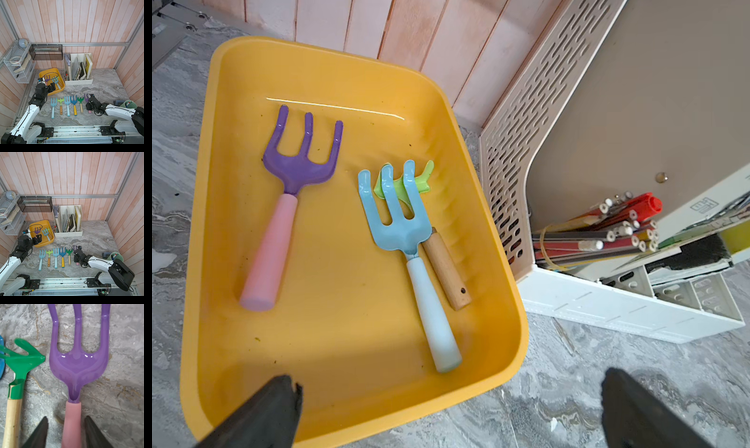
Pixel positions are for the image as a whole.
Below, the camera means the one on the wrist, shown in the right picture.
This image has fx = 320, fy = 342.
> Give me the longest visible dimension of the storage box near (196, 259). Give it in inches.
approximately 13.8 in
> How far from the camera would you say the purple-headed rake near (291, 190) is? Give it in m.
approximately 0.312 m
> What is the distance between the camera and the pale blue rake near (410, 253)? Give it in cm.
approximately 32.8 cm
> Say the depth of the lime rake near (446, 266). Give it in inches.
approximately 13.0 in
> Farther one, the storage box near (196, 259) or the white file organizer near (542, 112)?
the white file organizer
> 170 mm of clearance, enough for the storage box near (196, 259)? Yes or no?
no
